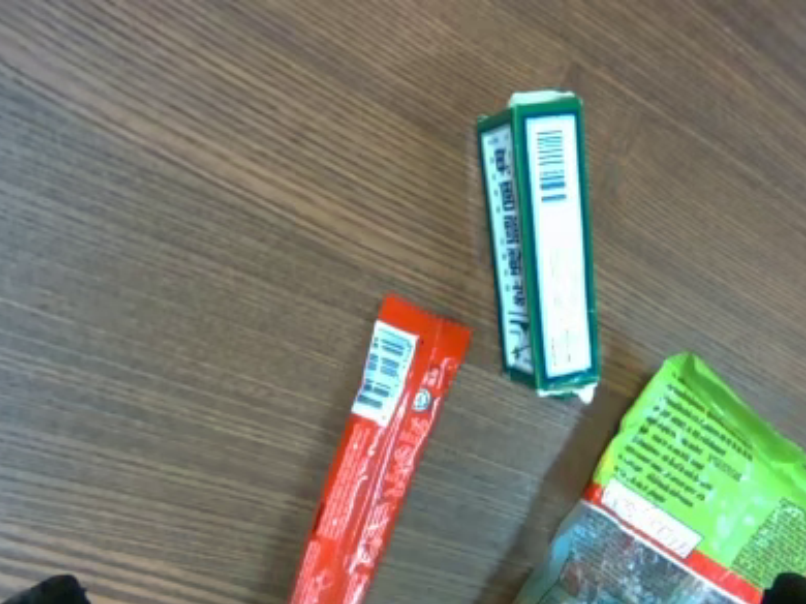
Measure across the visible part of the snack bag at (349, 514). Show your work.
True size ≈ 2.7 cm
Endpoints: (321, 504), (391, 530)
Size in the image = √((391 - 321)² + (530 - 504)²) = 75 px
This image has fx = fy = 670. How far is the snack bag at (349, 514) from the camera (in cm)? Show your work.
Distance from the camera = focal length · true size / size in the image = 670 · 2.7 / 75 = 24.1 cm
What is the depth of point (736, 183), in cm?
28.3
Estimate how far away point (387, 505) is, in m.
0.238
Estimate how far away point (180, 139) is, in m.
0.203
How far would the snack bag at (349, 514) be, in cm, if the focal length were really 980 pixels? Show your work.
Distance from the camera = focal length · true size / size in the image = 980 · 2.7 / 75 = 35.3 cm
